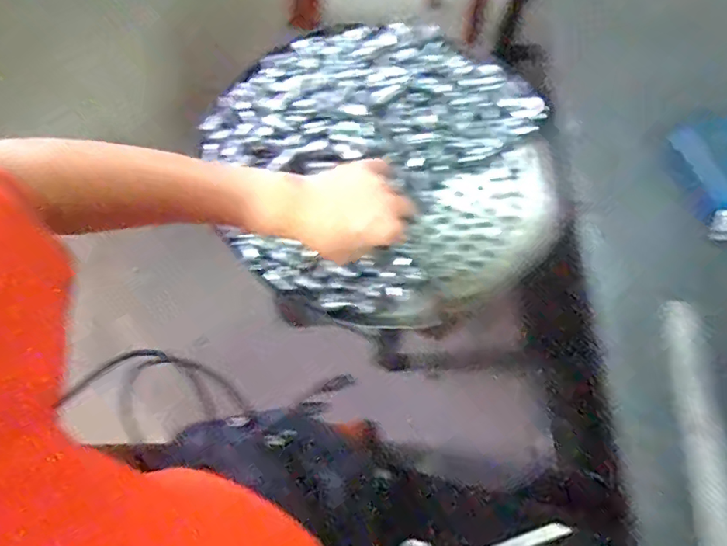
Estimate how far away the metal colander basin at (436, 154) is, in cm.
56.0
